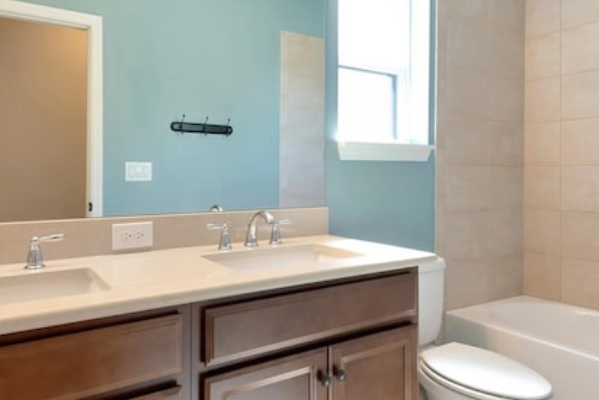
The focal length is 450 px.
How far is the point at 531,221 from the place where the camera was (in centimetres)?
268

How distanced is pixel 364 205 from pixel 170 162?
35.7 inches

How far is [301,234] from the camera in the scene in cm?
182

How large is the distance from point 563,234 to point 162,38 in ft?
7.55

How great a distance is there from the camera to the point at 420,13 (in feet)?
7.32

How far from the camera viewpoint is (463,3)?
2.33 m

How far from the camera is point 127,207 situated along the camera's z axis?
1429mm

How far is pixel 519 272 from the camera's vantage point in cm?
271

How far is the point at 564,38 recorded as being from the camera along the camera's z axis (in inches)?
97.9

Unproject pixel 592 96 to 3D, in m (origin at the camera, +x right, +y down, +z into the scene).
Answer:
(1.50, -0.53, 2.38)

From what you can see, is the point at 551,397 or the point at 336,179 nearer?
the point at 551,397

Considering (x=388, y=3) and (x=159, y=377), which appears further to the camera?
(x=388, y=3)

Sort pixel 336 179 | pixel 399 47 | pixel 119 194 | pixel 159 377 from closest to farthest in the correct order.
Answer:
1. pixel 159 377
2. pixel 119 194
3. pixel 336 179
4. pixel 399 47

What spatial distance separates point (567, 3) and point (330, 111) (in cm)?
159

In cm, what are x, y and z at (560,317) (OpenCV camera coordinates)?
(138, 62, 247)

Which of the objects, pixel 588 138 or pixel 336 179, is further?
pixel 588 138

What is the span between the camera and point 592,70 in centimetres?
237

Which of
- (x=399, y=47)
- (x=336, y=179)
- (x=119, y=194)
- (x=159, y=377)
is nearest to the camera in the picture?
(x=159, y=377)

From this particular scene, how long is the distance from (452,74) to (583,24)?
774 mm

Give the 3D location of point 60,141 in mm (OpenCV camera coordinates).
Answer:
(-720, -175, 1320)

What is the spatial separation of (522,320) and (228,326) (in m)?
2.03

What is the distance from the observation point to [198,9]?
5.14 feet

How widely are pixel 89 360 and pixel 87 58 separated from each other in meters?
0.94
